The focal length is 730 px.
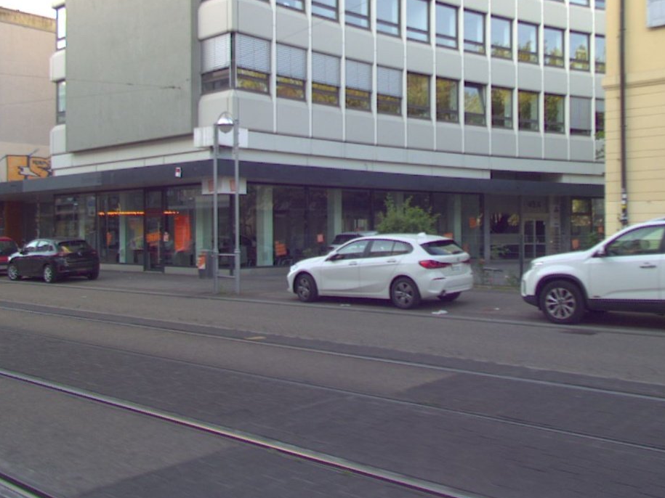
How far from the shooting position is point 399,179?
1087 inches

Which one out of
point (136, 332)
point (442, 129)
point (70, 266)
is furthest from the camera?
point (442, 129)

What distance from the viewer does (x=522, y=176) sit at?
121 feet

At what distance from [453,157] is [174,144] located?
12445 mm

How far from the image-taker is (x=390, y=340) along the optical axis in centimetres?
1039

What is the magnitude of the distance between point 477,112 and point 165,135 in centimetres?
1511

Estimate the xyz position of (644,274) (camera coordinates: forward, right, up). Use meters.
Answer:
(11.12, 4.75, -0.37)

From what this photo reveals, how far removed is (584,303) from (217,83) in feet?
71.0

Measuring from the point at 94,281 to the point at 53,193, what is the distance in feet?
25.1

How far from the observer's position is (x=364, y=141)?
28.5 metres

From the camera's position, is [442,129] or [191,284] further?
[442,129]

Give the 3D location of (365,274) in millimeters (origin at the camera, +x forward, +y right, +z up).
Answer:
(14929, 680, -501)

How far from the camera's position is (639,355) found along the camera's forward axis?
910 cm

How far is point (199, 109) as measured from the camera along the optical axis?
24972 millimetres

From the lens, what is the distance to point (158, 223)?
107ft

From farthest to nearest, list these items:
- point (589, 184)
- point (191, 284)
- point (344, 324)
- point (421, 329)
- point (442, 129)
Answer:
point (589, 184), point (442, 129), point (191, 284), point (344, 324), point (421, 329)

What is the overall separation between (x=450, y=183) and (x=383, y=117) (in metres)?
3.80

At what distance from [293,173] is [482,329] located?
13.5 metres

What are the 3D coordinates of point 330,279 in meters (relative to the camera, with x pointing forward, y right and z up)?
(15.56, -0.05, -0.62)

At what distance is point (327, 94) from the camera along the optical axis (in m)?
27.3

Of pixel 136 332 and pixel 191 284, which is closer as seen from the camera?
pixel 136 332

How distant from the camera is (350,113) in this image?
2807 cm

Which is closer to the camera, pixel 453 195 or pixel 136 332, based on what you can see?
pixel 136 332
